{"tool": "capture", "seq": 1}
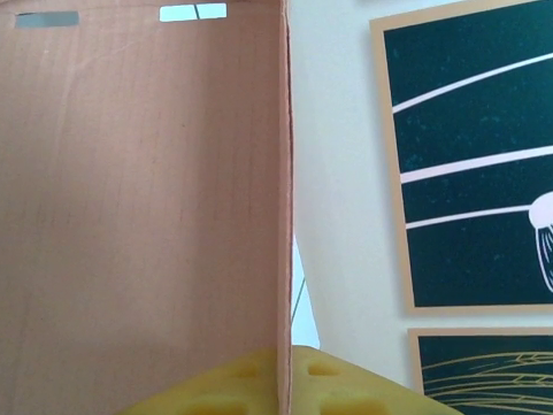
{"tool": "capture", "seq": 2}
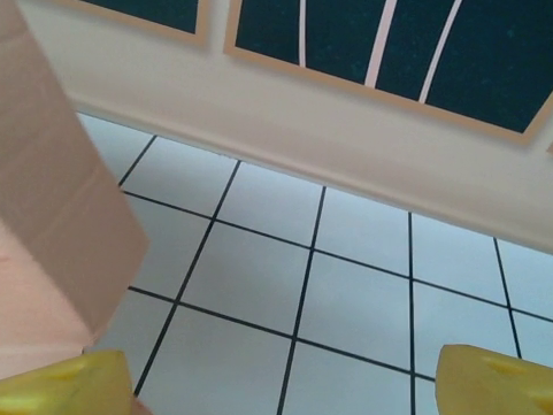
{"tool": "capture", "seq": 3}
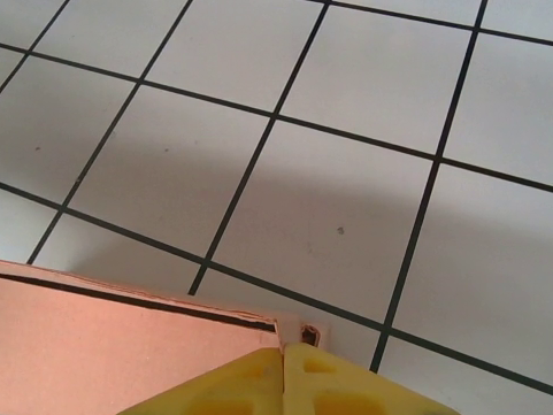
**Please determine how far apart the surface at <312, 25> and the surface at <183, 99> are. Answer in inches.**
Approximately 4.0 inches.

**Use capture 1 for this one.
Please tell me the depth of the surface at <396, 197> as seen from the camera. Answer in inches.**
I'd say 18.5 inches.

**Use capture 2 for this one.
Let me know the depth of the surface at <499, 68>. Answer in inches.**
I'd estimate 16.7 inches.

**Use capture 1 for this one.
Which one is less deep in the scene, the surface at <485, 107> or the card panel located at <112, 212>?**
The card panel located at <112, 212> is nearer the lens.

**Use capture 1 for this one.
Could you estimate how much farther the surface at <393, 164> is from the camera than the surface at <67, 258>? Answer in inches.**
The surface at <393, 164> is farther by 12.4 inches.

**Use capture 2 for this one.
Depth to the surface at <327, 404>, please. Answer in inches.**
The surface at <327, 404> sits about 13.2 inches away.

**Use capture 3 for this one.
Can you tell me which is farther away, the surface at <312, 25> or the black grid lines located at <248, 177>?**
That would be the surface at <312, 25>.

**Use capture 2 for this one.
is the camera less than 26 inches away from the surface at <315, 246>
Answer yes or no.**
yes

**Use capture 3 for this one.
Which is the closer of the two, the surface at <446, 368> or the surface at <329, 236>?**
The surface at <446, 368>, I think.

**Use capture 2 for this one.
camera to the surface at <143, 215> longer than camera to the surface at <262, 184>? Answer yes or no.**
no

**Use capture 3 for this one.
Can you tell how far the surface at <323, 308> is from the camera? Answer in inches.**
About 9.0 inches.

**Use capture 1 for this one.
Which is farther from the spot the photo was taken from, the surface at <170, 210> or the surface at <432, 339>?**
I'd go with the surface at <432, 339>.

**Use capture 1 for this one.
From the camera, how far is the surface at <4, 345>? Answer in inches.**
5.2 inches or so.

